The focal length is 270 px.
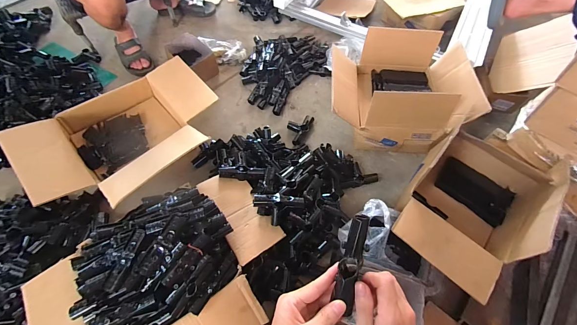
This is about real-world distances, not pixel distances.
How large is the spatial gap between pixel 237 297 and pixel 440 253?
521mm

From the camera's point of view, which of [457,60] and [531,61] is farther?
[531,61]

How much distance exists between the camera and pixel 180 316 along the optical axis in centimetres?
61.1

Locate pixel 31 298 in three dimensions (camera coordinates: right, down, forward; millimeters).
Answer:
(-588, 310, 632)

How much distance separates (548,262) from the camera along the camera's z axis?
32.66 inches

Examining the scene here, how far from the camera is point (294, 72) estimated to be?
3.822 ft

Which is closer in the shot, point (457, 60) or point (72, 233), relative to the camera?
point (72, 233)

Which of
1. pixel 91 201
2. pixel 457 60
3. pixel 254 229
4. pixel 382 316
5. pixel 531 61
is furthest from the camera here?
pixel 531 61

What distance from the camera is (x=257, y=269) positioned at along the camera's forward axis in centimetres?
70.1

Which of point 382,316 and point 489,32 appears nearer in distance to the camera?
point 382,316

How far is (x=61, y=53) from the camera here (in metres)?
1.206

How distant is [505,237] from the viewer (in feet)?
2.551

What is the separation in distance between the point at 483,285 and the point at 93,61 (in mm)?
1574

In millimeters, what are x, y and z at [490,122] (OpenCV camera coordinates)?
(817, -163, 1106)

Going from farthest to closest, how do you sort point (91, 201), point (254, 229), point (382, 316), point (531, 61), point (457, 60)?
point (531, 61), point (457, 60), point (91, 201), point (254, 229), point (382, 316)

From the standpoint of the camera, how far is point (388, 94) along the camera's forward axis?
33.45 inches

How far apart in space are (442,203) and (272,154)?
0.580 m

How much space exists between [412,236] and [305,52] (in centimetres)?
88.4

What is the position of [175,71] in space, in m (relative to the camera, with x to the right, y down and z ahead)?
(-0.403, -0.325, 0.982)

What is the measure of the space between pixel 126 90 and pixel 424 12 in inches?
52.15

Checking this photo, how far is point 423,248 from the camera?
70.6 centimetres

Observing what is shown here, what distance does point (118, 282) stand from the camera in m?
0.562

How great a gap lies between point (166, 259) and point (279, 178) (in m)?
0.339
